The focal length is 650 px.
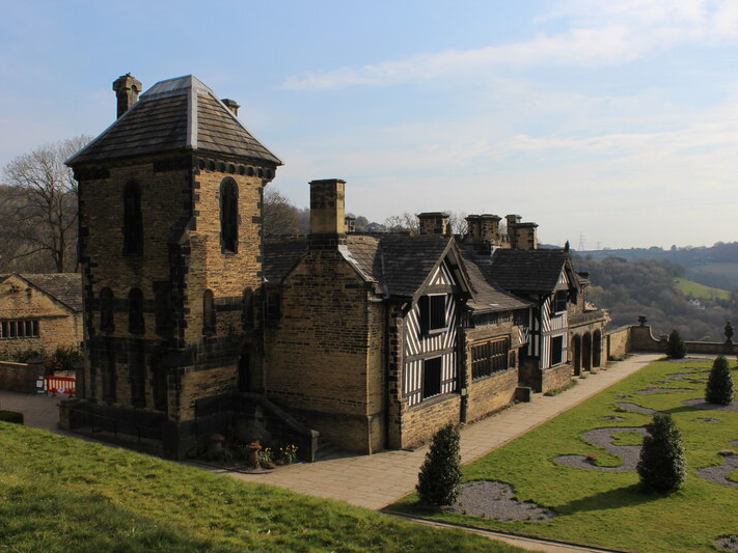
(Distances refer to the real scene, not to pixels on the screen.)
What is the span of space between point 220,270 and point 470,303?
9978mm

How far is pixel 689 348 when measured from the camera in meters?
45.6

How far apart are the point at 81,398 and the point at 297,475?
943 centimetres

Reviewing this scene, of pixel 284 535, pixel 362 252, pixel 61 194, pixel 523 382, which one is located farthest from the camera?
pixel 61 194

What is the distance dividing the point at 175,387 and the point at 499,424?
1189 centimetres

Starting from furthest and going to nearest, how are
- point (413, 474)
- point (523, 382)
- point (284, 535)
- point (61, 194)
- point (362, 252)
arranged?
point (61, 194), point (523, 382), point (362, 252), point (413, 474), point (284, 535)

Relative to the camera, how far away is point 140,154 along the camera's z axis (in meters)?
19.6

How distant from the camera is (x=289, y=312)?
69.0 feet

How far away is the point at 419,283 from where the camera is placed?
20.6m

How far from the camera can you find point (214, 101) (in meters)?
21.2

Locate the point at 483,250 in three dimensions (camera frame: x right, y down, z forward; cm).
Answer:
(580, -132, 3281)

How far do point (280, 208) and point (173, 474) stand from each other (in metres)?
55.4

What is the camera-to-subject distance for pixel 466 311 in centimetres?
2385

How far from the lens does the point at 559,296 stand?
1265 inches

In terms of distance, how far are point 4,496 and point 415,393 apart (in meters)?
13.0

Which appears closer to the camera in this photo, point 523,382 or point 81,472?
point 81,472

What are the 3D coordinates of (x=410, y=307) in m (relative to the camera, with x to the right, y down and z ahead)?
(1.31, 0.98, 20.38)

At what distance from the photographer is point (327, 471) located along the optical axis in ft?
59.1

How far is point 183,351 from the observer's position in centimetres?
1891

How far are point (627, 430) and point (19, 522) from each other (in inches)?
762

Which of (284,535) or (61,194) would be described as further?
(61,194)

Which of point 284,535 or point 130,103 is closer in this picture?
point 284,535

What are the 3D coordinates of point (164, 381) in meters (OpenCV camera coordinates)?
(-6.23, 3.20, 19.77)
